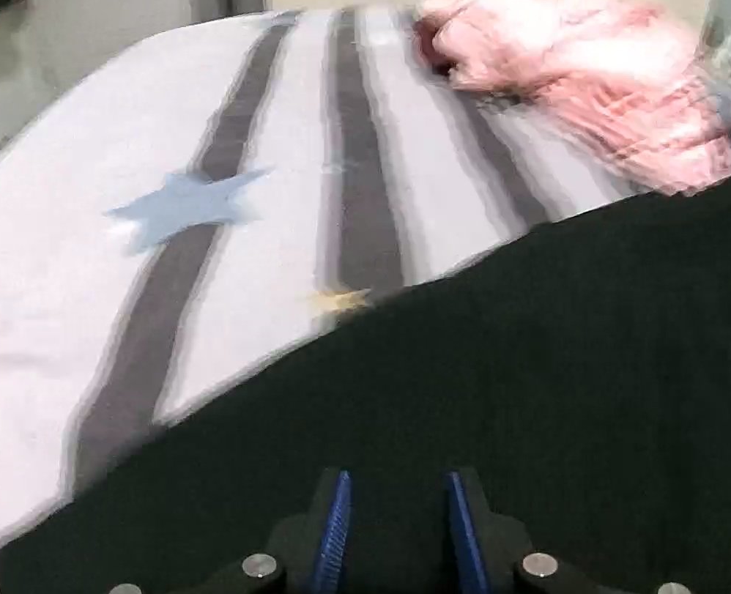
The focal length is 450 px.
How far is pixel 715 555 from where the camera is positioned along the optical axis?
10.4cm

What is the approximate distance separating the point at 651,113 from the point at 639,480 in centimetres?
31.9

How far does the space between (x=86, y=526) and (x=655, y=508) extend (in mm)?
201

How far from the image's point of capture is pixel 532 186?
0.923 feet

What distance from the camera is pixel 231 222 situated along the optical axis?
246 mm

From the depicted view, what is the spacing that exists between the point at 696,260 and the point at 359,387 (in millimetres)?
210

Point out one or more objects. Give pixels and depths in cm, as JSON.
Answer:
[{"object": "striped bed", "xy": [45, 319], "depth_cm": 19.8}, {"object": "black garment", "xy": [595, 393], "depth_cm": 15.5}]

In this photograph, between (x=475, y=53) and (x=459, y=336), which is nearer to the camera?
(x=459, y=336)

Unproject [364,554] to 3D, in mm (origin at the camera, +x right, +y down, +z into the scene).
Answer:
(-1, 75, 119)

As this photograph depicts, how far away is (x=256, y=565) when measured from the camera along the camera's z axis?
0.234ft

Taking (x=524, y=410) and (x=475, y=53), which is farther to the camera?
(x=475, y=53)

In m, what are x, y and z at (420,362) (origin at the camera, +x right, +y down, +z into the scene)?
(0.020, 0.024, 0.166)

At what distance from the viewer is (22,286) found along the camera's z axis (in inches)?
8.54

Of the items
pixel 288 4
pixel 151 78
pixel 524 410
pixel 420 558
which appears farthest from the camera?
pixel 288 4

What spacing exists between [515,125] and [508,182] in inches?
4.17

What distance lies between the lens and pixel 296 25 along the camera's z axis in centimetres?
61.9

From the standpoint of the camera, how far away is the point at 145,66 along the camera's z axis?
1.713ft

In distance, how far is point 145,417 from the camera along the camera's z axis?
15.8cm
